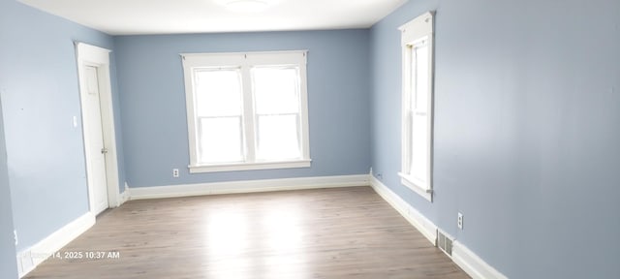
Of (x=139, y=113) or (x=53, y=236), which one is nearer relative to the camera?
(x=53, y=236)

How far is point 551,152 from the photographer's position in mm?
2057

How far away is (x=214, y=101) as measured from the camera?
572 cm

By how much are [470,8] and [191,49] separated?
3.93 meters

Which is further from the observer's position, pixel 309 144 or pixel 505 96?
pixel 309 144

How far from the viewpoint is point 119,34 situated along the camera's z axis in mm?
5363

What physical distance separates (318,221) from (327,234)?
0.45 metres

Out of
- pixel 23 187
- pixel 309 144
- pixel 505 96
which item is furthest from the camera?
pixel 309 144

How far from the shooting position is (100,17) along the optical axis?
4234mm

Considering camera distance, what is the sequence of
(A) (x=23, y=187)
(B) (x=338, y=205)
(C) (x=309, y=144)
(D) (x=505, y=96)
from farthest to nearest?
1. (C) (x=309, y=144)
2. (B) (x=338, y=205)
3. (A) (x=23, y=187)
4. (D) (x=505, y=96)

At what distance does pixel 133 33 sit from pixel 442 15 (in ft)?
13.4

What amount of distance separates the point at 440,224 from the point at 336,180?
103 inches

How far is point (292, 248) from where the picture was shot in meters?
3.61

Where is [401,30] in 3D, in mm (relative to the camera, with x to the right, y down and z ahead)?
(980, -1167, 4215)

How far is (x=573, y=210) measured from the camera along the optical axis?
6.33 ft

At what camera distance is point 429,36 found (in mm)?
3510

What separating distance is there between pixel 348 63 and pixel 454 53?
2806mm

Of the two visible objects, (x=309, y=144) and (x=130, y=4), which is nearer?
(x=130, y=4)

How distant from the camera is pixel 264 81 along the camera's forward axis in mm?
5742

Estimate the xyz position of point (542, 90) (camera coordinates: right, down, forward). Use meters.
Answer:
(1.25, -0.26, 2.11)

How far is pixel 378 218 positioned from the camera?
444 cm

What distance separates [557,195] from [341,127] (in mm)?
4004

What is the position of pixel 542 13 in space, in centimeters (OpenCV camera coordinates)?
(124, -67, 209)
